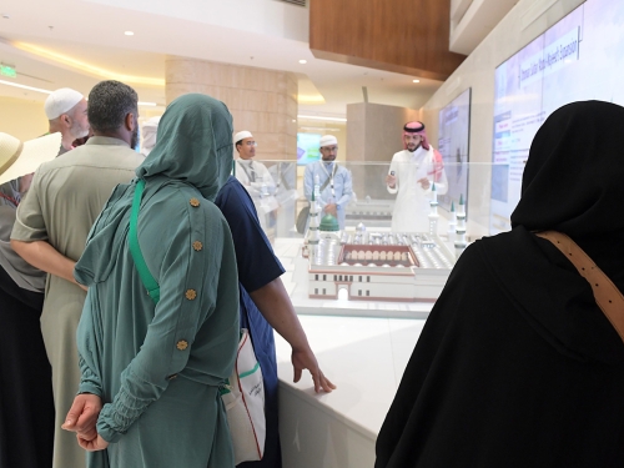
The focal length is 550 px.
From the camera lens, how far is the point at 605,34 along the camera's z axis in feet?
9.98

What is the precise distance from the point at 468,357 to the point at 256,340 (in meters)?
0.81

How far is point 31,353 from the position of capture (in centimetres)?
194

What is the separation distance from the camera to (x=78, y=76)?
11312 millimetres

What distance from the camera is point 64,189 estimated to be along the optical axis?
1.71 m

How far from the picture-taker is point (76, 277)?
1.37 metres

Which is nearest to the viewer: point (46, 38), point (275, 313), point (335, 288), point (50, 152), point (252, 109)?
point (275, 313)

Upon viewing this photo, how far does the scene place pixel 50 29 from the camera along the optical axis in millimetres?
7466

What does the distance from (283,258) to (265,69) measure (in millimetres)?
7771

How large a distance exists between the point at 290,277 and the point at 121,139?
1.58 m

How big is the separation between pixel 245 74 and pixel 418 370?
394 inches

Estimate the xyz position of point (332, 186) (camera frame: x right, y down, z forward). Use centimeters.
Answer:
(13, -31, 354)

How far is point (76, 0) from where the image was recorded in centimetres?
615

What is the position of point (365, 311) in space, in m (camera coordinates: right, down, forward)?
(0.25, 0.37, 2.61)

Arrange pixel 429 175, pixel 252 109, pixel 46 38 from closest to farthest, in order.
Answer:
1. pixel 429 175
2. pixel 46 38
3. pixel 252 109

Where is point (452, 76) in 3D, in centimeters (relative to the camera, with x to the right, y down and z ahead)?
(219, -245, 854)

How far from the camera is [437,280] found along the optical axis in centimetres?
272

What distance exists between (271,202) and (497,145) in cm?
303

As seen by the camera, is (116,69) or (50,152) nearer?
(50,152)

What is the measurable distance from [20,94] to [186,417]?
1502 cm

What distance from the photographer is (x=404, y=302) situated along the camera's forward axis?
8.98 ft

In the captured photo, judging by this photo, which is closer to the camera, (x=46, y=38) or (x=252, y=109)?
(x=46, y=38)

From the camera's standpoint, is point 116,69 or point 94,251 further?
point 116,69
